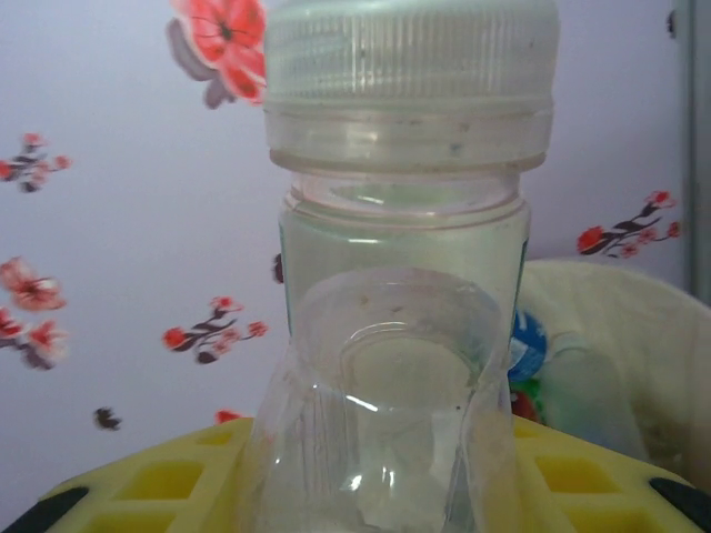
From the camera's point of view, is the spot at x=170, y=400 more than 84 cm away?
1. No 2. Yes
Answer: 1
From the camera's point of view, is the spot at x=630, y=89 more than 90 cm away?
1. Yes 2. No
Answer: 2
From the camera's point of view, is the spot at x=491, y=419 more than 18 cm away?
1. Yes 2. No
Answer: 2
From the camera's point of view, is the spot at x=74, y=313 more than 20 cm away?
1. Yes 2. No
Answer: 1
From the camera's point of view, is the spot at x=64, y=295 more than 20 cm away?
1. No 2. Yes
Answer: 2
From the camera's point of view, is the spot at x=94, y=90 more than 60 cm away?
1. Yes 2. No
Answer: 2
